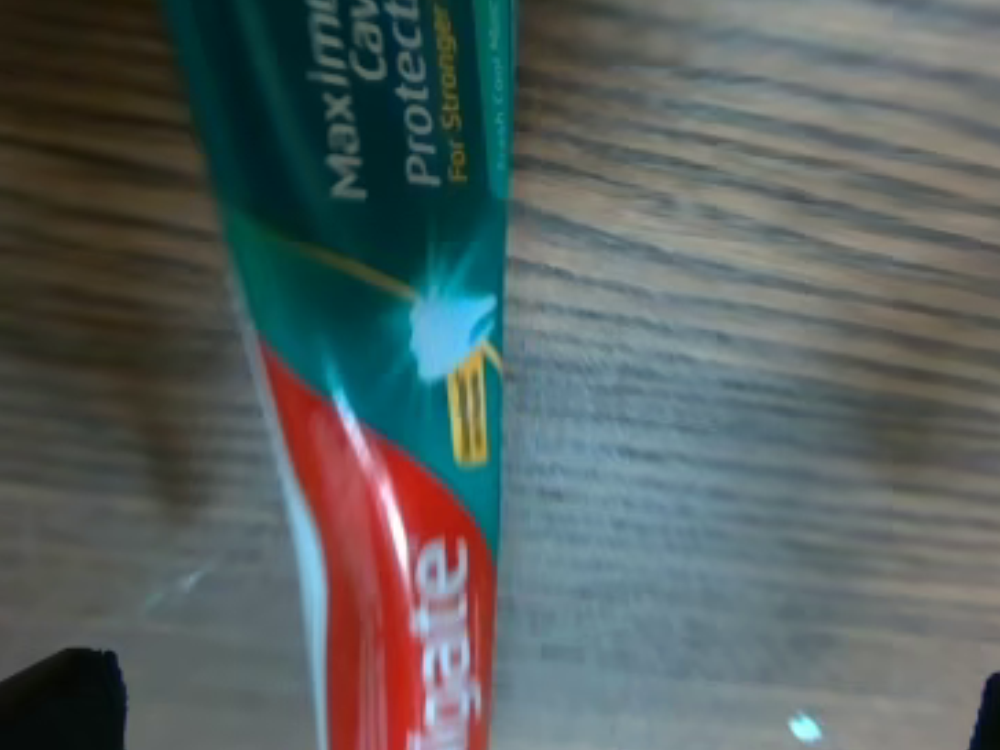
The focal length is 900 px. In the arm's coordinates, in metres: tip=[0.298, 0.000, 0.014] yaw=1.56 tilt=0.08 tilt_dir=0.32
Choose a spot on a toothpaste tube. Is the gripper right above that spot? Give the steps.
Toothpaste tube: pixel (383, 385)
Going straight down, the gripper lands at: (533, 569)
Gap right in the picture ~ -0.012 m
Gap up in the picture ~ 0.039 m
Picture right, in the arm's axes = (cos(yaw), sin(yaw)) = (cos(1.56), sin(1.56)) = (0.011, 1.000)
Picture up, in the arm's axes = (-sin(yaw), cos(yaw)) = (-1.000, 0.011)
Move = gap right * picture right + gap up * picture up = -0.012 * (0.011, 1.000) + 0.039 * (-1.000, 0.011) = (-0.039, -0.012) m
Target = tip + move = (0.298, 0.000) + (-0.039, -0.012) = (0.259, -0.012) m
Length of the move = sqrt((-0.039)**2 + (-0.012)**2) = 0.041 m
Lined up (within 0.02 m)? 0.041 >= 0.02, so no
